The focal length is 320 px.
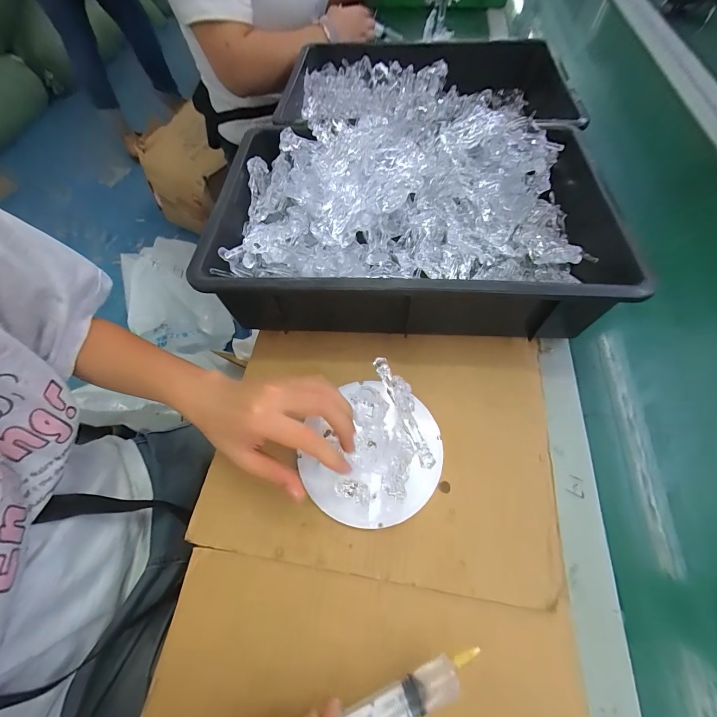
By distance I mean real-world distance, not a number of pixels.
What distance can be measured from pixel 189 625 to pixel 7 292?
0.281 m

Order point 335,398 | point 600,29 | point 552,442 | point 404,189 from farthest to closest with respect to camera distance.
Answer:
point 600,29 → point 404,189 → point 552,442 → point 335,398

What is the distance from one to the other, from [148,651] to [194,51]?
1.027 meters

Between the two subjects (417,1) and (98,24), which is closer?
(417,1)

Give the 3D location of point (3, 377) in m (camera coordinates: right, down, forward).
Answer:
(-0.261, 0.014, 0.237)

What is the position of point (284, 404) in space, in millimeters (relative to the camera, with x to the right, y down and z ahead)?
(-53, 33, 230)

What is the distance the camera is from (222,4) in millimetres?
529

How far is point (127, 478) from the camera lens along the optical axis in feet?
1.268

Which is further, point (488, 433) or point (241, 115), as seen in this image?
point (241, 115)

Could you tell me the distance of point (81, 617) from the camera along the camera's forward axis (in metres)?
0.301

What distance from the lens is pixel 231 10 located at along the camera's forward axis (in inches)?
21.22

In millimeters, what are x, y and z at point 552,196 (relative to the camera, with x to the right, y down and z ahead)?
(244, -205, 406)

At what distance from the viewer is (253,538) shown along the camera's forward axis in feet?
0.888

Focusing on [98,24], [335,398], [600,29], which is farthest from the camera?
[98,24]

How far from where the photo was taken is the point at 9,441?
26.2 centimetres

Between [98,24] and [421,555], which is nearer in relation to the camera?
[421,555]

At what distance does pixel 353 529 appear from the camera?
27.1 centimetres

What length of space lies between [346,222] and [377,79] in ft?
1.375

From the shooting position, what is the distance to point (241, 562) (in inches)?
10.38

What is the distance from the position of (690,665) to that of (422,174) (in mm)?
482

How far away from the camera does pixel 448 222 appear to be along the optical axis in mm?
374

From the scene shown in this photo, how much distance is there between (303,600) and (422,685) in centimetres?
9.6

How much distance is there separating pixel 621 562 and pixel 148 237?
2.112 m
